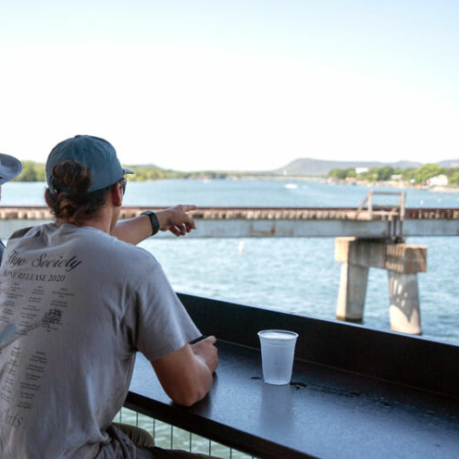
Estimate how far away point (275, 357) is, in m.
1.933
